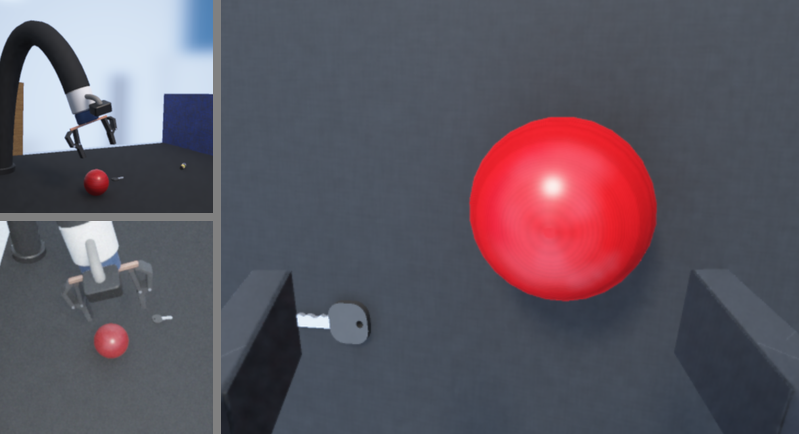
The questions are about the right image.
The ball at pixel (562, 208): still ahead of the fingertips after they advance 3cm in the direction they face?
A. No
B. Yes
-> B
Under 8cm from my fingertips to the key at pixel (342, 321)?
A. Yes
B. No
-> B
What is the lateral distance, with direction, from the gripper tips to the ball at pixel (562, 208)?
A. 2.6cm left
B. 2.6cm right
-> B
